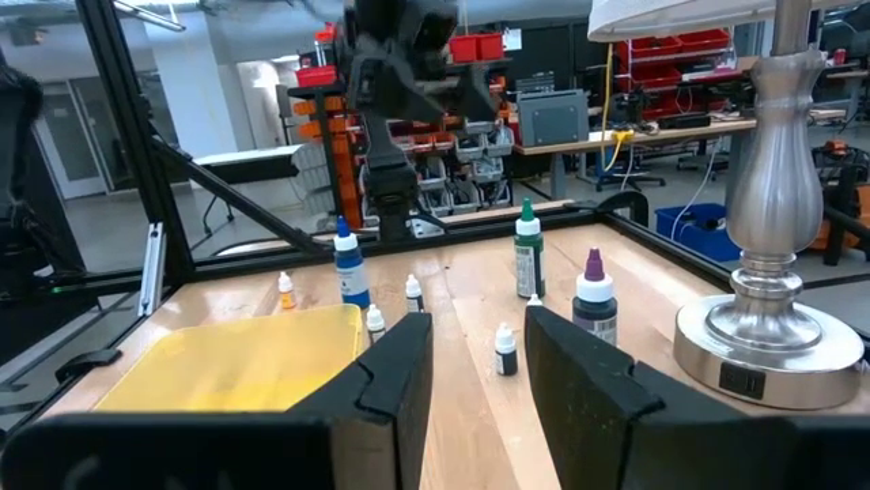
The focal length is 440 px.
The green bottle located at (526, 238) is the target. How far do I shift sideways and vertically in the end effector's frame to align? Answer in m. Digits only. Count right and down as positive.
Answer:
+0.092, +0.115
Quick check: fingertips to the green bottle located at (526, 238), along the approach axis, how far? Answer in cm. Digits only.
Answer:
38.6
